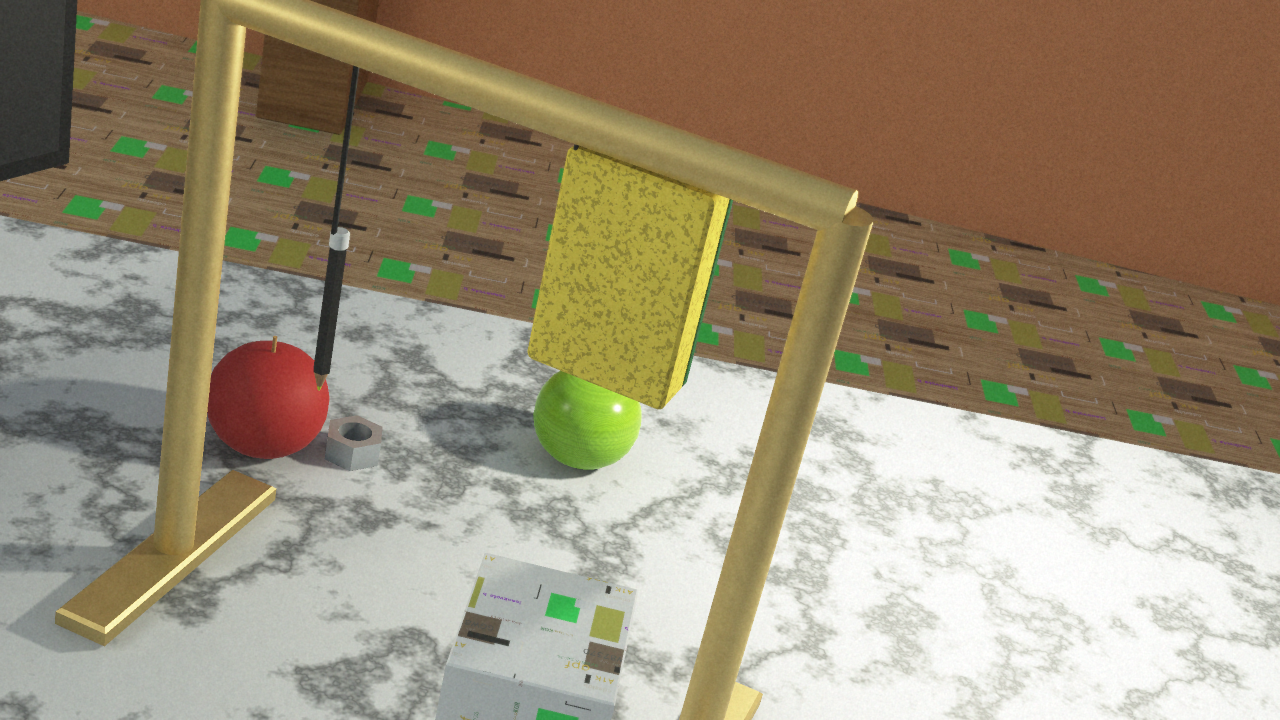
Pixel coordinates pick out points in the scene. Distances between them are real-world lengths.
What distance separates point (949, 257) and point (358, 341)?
2.40 meters

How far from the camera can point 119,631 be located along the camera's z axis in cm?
90.8

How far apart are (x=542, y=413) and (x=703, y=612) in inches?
6.61

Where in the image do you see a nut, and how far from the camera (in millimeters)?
(353,443), 1073 millimeters

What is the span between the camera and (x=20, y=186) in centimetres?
293.9

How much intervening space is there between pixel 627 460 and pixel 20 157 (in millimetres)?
422

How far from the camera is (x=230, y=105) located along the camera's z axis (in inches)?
32.79

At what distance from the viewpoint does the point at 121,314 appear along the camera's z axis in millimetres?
1178

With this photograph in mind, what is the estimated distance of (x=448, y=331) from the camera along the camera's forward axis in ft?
4.09

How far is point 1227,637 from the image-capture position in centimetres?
111.7

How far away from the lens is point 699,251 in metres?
0.77

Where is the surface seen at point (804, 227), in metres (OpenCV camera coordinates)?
(0.317, -0.256, 3.444)

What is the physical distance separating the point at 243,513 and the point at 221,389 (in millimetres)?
80

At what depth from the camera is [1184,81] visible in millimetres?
3405

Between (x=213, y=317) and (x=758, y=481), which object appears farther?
(x=213, y=317)

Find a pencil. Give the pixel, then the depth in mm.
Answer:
[330,304], 860 mm

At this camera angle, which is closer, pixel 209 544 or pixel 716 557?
pixel 209 544

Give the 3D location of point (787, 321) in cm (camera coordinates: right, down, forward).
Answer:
(25.5, -6.7, 308.7)

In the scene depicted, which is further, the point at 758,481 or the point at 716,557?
the point at 716,557
